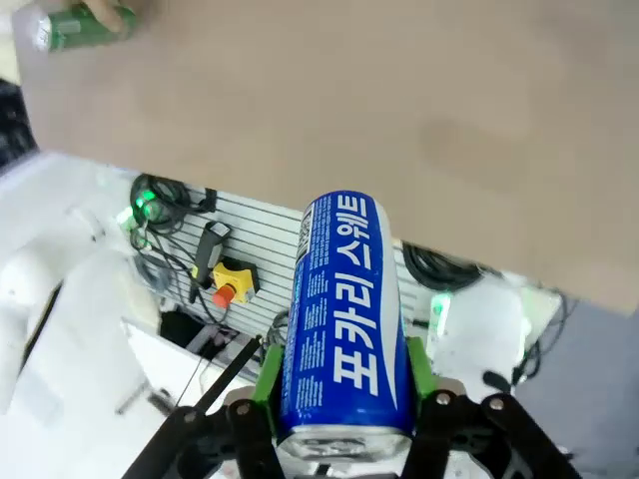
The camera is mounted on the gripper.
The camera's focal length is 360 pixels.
Q1. distance from camera to the blue can? No need to be exact. Don't use digits.
A1. Eleven centimetres.

Q2. Do you know how wide the blue can is? No need to be exact. Don't use digits.
A2. Four centimetres.

